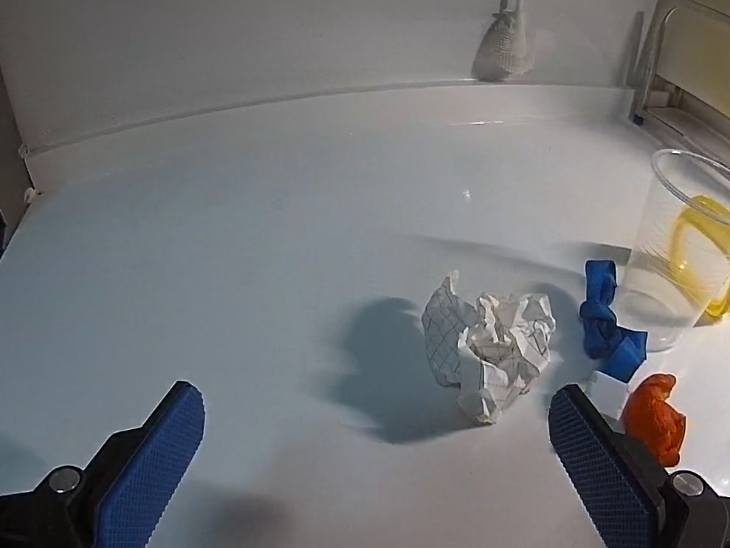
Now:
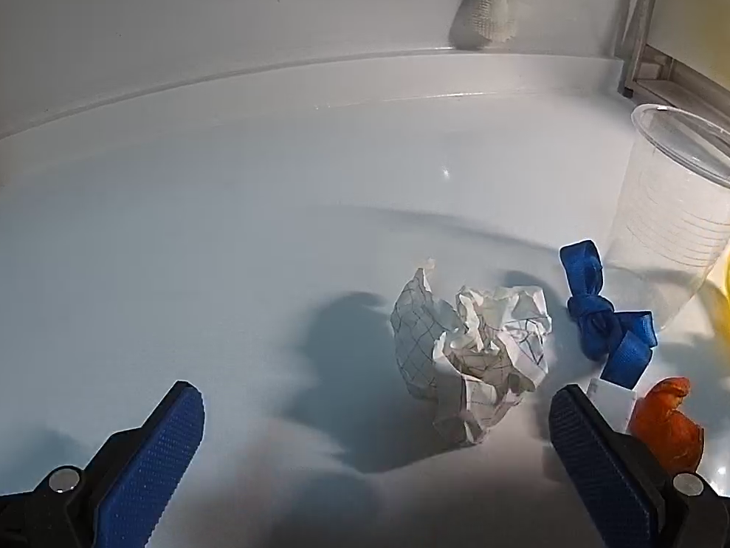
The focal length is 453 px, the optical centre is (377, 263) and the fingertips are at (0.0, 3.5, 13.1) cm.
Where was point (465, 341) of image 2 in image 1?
[483, 335]
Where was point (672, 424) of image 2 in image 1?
[657, 410]
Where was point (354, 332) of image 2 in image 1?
[388, 331]
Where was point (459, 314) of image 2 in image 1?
[479, 314]
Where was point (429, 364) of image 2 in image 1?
[454, 354]
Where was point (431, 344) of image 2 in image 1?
[455, 338]
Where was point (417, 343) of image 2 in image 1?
[444, 337]
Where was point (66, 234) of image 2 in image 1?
[120, 240]
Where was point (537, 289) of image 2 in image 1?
[544, 296]
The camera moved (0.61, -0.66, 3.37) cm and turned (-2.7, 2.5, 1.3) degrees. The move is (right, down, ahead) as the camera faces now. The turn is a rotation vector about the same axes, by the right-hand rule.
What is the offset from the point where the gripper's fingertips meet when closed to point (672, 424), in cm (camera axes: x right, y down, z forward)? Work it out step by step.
Match in image 1: (657, 410)
Lens distortion: too large to triangulate
Depth by eye ≈ 13.2 cm
Right of the camera ≈ 10.7 cm
Down from the camera ≈ 5.9 cm
Offset = (right, down, depth) − fingertips = (10.7, 5.9, 13.2) − (0.0, 3.5, 13.1) = (10.7, 2.4, 0.1) cm
Would the fingertips close on that exact spot? no
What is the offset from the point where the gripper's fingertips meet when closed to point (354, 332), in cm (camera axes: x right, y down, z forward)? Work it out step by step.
Match in image 1: (388, 331)
Lens distortion: small
Corrected for the turn = (388, 331) rotated by (2.7, -2.5, -1.3) degrees = (370, 309)
Shift in y = 309 − 332 = -23 px
Pixels from centre = 309 − 263 = 46 px
Depth = (focal length × move down − pixels from centre × move ahead) / shift = (453 × (-0.66) − 46 × 3.37) / (-23) = (-298.98 − 155.02) / (-23) = -454 / (-23) = 19.7 cm
Right of the camera = (x − centre x) × depth / focal length = (354 − 377) × 19.7 / 453 = -1.0 cm
Down from the camera = (y − centre y) × depth / focal length = (332 − 263) × 19.7 / 453 = 3.0 cm
Offset = (right, down, depth) − fingertips = (-1.0, 3.0, 19.7) − (0.0, 3.5, 13.1) = (-1.0, -0.5, 6.6) cm
Would the fingertips close on that exact spot? no
